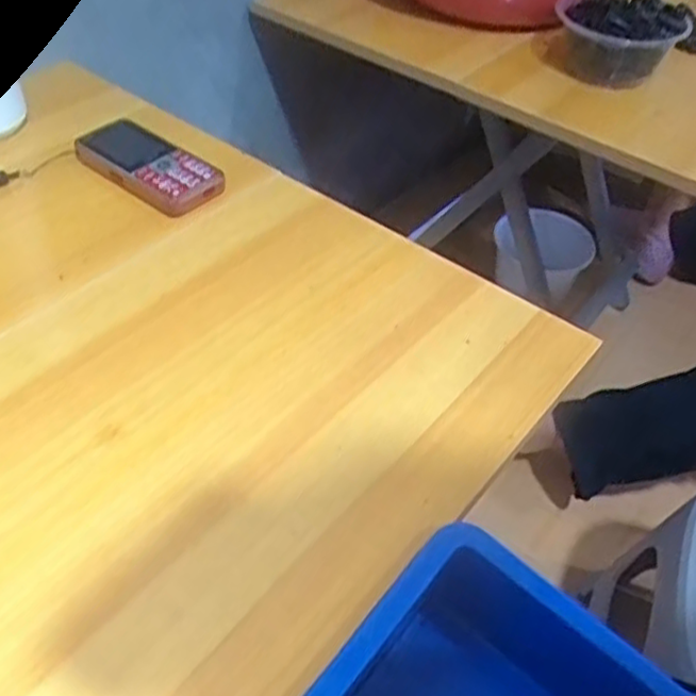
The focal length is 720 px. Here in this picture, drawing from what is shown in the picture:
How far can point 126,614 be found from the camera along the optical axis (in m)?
0.343

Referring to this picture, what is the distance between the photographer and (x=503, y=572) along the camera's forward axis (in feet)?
1.211

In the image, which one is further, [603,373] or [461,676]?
[603,373]

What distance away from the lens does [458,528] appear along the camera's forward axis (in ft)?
1.228

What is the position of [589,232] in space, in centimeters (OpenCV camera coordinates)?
(43.6, -20.9, 130.5)

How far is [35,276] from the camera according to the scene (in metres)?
0.514

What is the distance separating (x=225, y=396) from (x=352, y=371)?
0.273 feet

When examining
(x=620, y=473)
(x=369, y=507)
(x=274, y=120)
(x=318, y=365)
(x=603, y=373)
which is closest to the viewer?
(x=369, y=507)

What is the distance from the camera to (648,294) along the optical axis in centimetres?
132.8

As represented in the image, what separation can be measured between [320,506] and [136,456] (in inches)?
4.31

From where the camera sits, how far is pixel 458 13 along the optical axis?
0.900 metres

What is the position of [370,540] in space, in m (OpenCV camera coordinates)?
(0.012, 0.102, 0.383)

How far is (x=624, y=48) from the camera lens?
2.333 feet

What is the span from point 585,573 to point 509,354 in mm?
584

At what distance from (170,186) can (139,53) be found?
0.386 metres

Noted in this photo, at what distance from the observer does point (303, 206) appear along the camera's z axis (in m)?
0.586

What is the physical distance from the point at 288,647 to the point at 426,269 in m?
0.291

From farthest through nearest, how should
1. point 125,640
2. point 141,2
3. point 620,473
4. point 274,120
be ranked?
1. point 274,120
2. point 620,473
3. point 141,2
4. point 125,640

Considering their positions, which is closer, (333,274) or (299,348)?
(299,348)

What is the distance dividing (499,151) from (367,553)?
32.04 inches

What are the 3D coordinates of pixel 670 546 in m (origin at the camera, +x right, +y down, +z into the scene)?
(0.314, 0.193, 0.702)

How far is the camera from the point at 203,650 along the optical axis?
13.13 inches

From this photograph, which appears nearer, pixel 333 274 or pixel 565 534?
pixel 333 274
